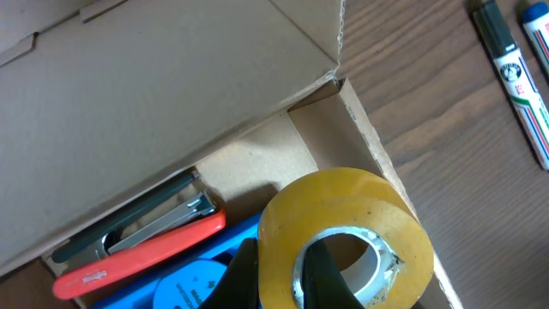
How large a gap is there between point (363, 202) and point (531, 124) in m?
0.209

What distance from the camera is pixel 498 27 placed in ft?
0.615

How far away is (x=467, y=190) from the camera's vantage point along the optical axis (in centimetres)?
21.0

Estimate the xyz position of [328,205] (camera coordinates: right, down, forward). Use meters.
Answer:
(0.014, 0.013, 0.073)

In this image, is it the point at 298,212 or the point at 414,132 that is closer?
the point at 298,212

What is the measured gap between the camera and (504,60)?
19.2cm

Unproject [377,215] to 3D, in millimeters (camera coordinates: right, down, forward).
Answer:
(27, 16, 74)

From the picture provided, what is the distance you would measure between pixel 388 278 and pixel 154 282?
0.134 m

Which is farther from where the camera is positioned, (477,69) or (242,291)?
(477,69)

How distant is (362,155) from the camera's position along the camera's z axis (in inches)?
3.99

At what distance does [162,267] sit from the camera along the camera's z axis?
16.9cm

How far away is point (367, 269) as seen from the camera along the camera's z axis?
8.5 cm

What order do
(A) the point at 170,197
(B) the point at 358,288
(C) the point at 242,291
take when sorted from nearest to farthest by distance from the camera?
(C) the point at 242,291 → (B) the point at 358,288 → (A) the point at 170,197

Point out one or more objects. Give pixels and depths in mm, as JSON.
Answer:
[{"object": "yellow tape roll", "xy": [343, 228], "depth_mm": 75}, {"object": "red stapler", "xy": [138, 252], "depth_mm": 160}]

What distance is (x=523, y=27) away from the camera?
203 mm

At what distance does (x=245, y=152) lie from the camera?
18.7 cm

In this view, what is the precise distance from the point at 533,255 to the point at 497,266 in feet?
0.106

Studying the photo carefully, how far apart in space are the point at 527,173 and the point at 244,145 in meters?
0.221
